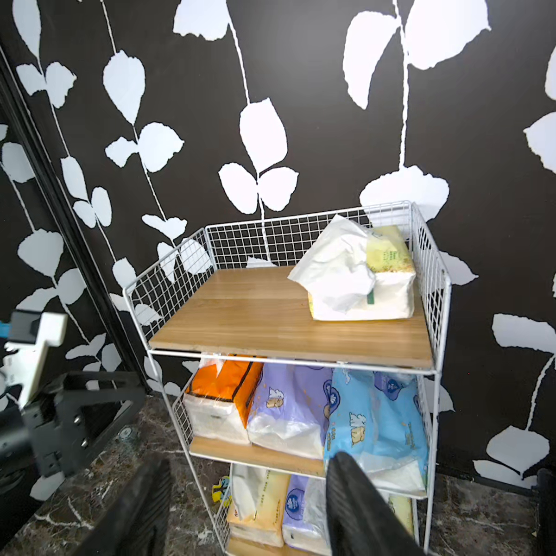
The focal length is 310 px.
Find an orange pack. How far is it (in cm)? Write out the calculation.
Pixel: (228, 387)
Edges: (193, 378), (253, 394)
Apparent span = sqrt((253 - 193)^2 + (394 - 378)^2) = 62 px
Actual span ≈ 8.7 cm
Depth = focal length * actual span / apparent span = 310 * 8.7 / 62 = 43.5 cm
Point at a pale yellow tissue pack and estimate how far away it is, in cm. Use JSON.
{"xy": [259, 527], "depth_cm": 49.6}
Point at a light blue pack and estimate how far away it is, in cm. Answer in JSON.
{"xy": [376, 427], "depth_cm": 33.1}
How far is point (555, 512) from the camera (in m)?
0.431
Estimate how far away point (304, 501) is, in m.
0.504
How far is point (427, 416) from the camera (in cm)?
31.9
